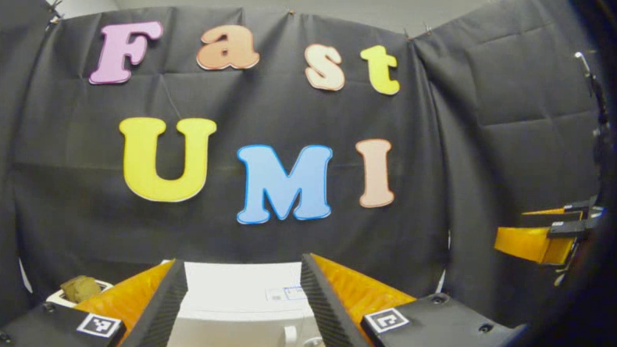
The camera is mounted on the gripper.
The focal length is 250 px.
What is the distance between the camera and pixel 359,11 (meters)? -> About 2.060 m.
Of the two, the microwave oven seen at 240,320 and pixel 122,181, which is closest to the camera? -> The microwave oven seen at 240,320.
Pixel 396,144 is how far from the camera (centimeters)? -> About 109.0 cm.
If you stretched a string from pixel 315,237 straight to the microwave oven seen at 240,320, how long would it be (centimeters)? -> About 54.7 cm.
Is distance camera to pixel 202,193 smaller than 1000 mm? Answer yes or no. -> Yes.
